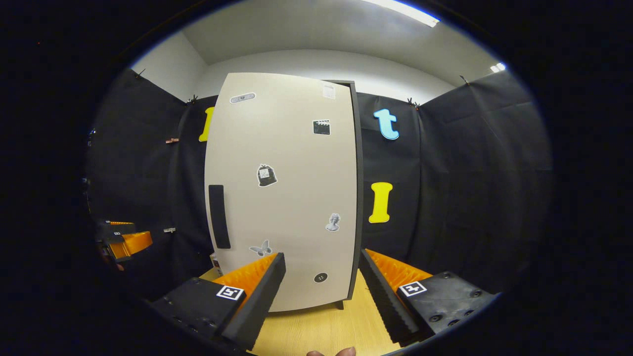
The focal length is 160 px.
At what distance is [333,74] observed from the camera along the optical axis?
3.346 feet

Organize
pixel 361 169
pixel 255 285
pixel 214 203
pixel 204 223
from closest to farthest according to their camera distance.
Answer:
pixel 255 285 < pixel 214 203 < pixel 361 169 < pixel 204 223

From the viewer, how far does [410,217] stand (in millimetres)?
999

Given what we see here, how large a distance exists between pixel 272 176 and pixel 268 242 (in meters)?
0.165

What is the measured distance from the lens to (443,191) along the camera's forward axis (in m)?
0.797

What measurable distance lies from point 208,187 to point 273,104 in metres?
0.250

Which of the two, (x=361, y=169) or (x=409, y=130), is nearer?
(x=361, y=169)

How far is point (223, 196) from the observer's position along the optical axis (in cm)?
27.4

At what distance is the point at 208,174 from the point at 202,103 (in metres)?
0.903

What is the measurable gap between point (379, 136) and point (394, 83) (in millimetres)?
741

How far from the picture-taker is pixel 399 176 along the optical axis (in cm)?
100.7

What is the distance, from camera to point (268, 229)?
318 millimetres

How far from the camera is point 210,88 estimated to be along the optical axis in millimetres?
755

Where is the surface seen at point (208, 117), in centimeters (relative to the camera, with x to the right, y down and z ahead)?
(-67.2, -45.1, 73.4)

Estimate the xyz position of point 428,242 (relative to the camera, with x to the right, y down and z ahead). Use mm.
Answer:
(777, 483, 839)

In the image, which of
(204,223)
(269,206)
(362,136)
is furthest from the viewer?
(362,136)

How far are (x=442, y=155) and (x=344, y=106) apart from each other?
0.876m

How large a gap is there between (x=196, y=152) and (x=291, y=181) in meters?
0.780

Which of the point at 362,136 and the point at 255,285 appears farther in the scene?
the point at 362,136

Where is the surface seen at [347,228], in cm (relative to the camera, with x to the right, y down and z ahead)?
(7.8, 13.6, 38.9)

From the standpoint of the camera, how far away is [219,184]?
275 millimetres

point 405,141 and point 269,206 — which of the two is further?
point 405,141

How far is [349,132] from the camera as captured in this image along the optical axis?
39.2cm
